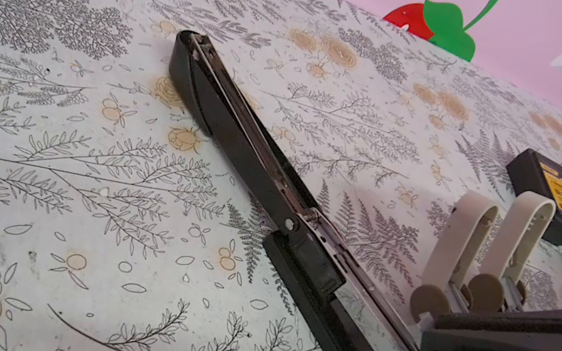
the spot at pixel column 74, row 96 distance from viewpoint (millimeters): 244
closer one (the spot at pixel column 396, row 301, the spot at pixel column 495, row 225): spot at pixel column 396, row 301
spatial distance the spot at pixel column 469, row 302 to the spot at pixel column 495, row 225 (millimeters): 142
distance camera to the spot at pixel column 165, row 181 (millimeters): 239
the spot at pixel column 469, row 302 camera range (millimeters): 270
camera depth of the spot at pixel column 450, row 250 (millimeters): 256
